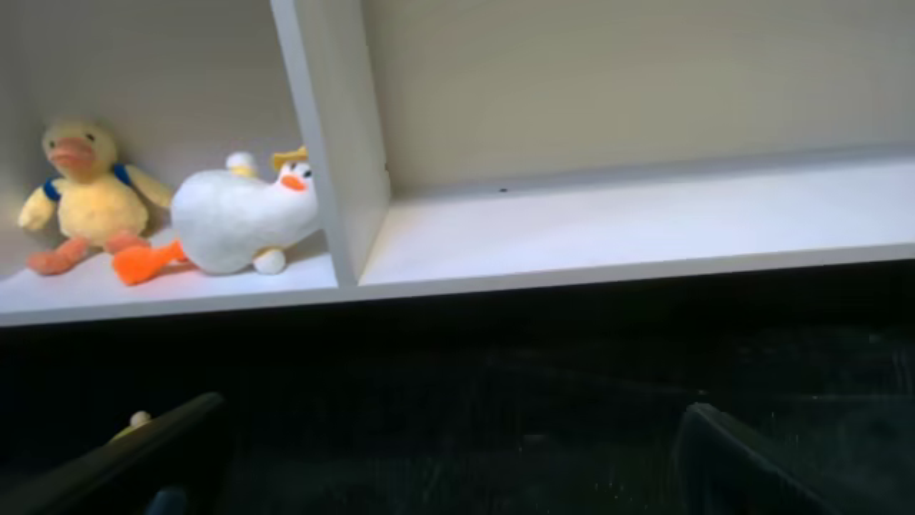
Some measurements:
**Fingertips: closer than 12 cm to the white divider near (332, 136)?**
No

